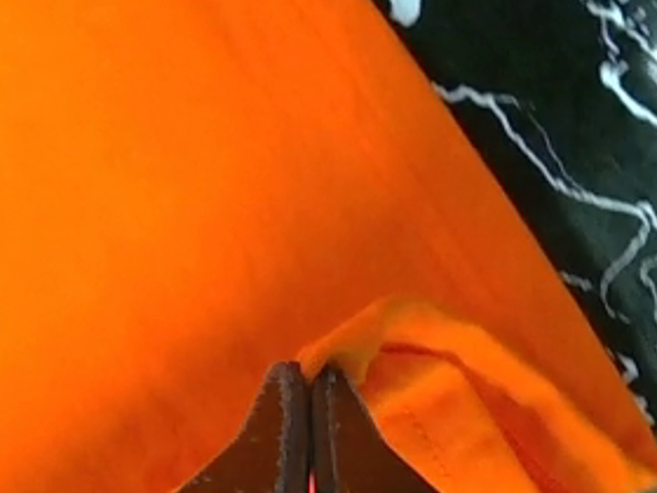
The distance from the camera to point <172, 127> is 203 mm.
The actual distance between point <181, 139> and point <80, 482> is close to 104 mm.
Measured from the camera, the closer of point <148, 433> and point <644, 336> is point <644, 336>.
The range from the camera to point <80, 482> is 248 mm.
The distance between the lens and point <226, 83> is 196 mm.
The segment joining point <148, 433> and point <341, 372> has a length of 98 mm.
